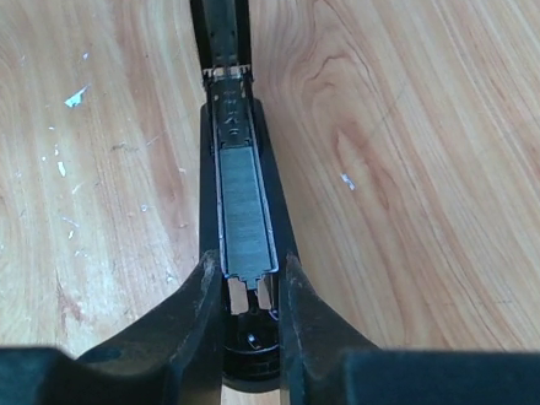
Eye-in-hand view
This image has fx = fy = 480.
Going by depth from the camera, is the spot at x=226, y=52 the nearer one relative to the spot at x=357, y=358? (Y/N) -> N
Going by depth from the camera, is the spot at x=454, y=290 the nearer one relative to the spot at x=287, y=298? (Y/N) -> N
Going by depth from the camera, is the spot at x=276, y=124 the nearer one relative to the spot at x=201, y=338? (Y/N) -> N
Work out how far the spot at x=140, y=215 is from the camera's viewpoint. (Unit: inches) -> 9.6 inches
